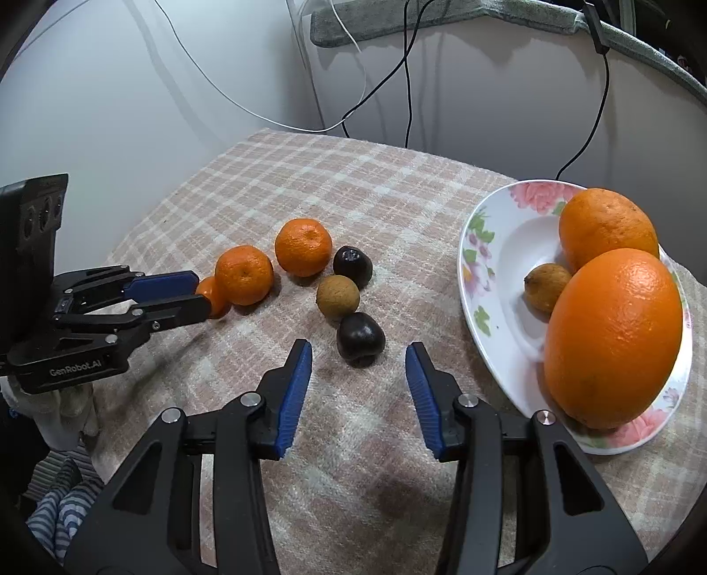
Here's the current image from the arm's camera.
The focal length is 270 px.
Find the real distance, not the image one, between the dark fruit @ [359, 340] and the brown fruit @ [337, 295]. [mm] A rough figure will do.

Roughly 26 mm in a straight line.

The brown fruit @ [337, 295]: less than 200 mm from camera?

Yep

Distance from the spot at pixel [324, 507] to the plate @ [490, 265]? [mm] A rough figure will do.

Around 143 mm.

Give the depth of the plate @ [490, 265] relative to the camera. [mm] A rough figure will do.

129 mm from the camera.

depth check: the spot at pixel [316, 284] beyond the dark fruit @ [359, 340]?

Yep

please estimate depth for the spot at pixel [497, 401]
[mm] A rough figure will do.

It's 108 mm away.

